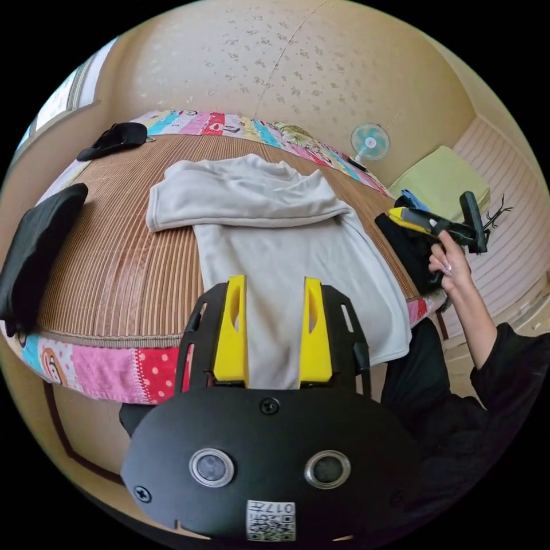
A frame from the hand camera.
the white long sleeve located at 286,251 camera distance	296 mm.
point 403,251 camera distance	523 mm.
point 361,310 camera distance	296 mm.
point 361,280 camera distance	340 mm.
point 146,228 camera distance	225 mm.
point 309,217 camera distance	354 mm.
